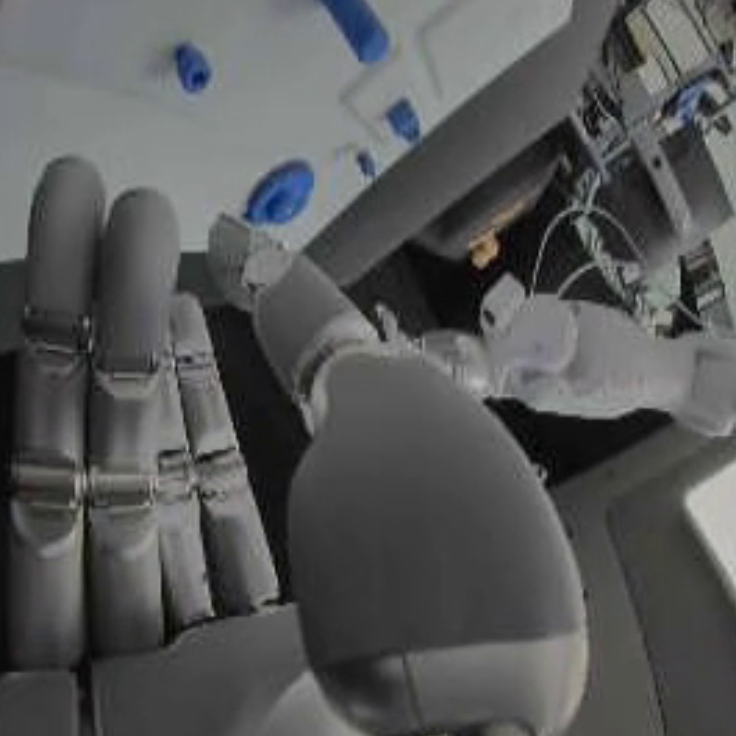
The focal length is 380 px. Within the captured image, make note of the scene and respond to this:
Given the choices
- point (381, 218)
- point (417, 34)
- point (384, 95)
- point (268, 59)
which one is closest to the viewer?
point (268, 59)

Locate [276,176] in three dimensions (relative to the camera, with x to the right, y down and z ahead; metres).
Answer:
(-0.065, -0.118, 0.265)

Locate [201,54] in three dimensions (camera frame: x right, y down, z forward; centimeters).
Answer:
(-6.3, -10.6, 12.4)

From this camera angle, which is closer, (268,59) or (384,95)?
(268,59)

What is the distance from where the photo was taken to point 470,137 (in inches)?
19.37

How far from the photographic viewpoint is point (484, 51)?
11.31 inches

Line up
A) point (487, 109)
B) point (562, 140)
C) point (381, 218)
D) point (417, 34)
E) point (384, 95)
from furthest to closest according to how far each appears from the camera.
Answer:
1. point (562, 140)
2. point (381, 218)
3. point (487, 109)
4. point (384, 95)
5. point (417, 34)

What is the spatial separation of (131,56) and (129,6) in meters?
0.021

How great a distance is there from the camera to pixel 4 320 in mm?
181

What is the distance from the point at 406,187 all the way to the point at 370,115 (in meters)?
0.256

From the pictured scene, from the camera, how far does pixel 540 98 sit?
1.638ft

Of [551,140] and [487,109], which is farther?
[551,140]

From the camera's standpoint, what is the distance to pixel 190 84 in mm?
122

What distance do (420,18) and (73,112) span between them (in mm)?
211

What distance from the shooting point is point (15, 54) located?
0.071 metres

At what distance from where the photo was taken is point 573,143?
129.0 cm

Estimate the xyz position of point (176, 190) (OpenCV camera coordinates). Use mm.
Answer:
(-117, -93, 205)

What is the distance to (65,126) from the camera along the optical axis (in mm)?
110

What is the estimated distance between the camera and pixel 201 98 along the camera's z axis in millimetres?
158

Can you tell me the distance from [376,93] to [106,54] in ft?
0.662

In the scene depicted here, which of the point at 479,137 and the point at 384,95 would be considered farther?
the point at 479,137

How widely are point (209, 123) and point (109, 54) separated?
7.7 cm

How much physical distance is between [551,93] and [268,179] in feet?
1.604
